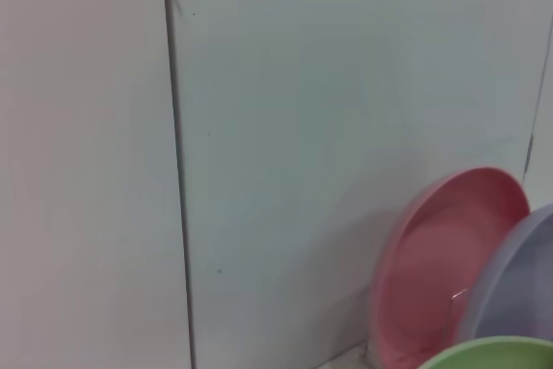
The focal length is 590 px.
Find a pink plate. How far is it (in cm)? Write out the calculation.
Location: (451, 227)
Edges: (379, 359), (492, 167)
Apparent size = sqrt((492 - 379)**2 + (359 - 167)**2) = 223 px
Actual size ~ 17.6 cm
Distance = focal length * actual size / apparent size = 590 * 17.6 / 223 = 46.6 cm
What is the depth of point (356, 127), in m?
0.47
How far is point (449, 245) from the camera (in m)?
0.51
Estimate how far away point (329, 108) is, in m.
0.44
